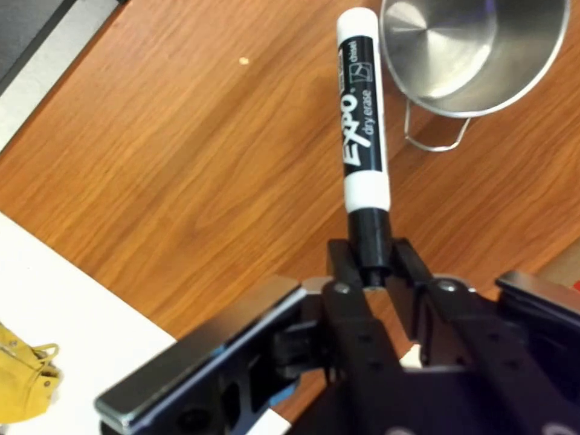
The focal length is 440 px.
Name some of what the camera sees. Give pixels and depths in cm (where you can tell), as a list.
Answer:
- wire handle [435,148]
- pot [524,66]: 25.8 cm

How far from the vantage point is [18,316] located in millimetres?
1148

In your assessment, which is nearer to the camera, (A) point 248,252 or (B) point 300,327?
(B) point 300,327

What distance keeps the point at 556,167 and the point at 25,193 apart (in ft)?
1.22

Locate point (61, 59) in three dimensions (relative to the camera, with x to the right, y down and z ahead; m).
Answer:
(-0.475, -0.330, 0.936)

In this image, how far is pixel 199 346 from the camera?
0.325ft

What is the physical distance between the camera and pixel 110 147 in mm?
299

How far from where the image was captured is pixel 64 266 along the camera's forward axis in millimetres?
1118

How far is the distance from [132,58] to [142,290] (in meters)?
0.16

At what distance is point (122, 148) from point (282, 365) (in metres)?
0.24

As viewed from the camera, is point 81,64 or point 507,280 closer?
point 507,280

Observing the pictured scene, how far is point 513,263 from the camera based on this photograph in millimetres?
339

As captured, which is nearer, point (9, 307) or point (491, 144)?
point (491, 144)

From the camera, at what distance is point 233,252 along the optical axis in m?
0.33

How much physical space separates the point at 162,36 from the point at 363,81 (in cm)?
16.0

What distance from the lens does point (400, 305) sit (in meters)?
0.12

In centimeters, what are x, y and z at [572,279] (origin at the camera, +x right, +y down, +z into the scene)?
(20.9, 4.6, 32.4)

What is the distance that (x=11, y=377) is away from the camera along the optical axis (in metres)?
1.12
